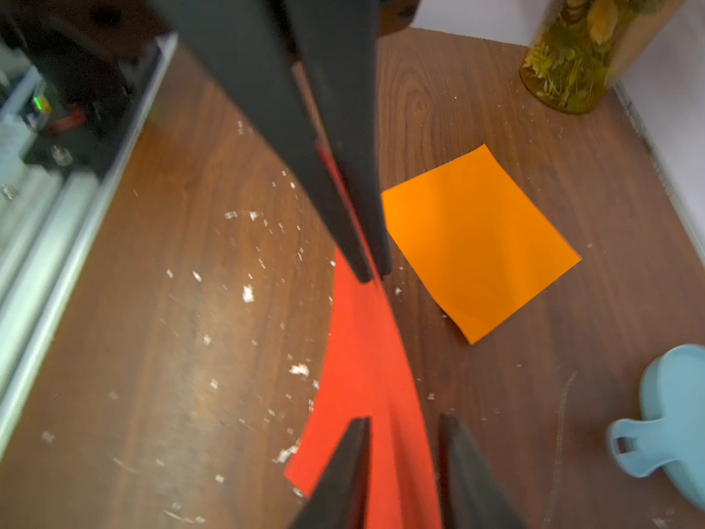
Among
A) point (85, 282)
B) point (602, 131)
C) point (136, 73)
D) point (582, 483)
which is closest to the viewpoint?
point (582, 483)

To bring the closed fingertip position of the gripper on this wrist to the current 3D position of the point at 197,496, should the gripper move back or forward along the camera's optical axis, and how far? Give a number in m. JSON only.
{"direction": "forward", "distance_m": 0.141}

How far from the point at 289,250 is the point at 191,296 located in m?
0.10

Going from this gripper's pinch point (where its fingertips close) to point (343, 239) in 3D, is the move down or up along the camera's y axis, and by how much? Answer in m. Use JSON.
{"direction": "up", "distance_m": 0.058}

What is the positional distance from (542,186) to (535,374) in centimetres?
25.1

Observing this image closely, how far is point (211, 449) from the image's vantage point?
24.8 cm

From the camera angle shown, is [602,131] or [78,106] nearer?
[78,106]

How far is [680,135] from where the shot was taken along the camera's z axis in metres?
0.38

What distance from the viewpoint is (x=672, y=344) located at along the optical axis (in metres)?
0.29

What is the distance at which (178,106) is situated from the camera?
413 millimetres

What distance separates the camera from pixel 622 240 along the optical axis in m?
0.35

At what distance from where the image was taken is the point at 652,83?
1.407 feet

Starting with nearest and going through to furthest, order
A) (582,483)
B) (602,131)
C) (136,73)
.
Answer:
(582,483) → (136,73) → (602,131)

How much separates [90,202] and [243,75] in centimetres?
37.5

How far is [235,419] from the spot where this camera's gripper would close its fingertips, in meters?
0.21

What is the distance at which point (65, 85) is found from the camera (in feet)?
1.15

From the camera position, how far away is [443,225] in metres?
0.35

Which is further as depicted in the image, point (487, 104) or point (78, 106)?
point (487, 104)

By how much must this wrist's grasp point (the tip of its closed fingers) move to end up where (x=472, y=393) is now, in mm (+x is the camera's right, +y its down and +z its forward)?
(101, 63, 174)

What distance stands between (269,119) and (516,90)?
0.57 metres

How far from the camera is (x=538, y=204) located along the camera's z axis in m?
0.38

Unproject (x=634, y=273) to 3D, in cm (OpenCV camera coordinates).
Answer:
(36.0, 1.1, 33.3)

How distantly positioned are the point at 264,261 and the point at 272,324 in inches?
2.53

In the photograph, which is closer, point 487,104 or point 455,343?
point 455,343

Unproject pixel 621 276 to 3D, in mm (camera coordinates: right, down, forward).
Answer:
(338, 14, 331)

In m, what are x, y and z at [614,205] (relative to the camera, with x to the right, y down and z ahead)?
(0.378, -0.080, 0.381)

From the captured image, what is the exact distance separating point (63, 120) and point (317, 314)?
13.00 inches
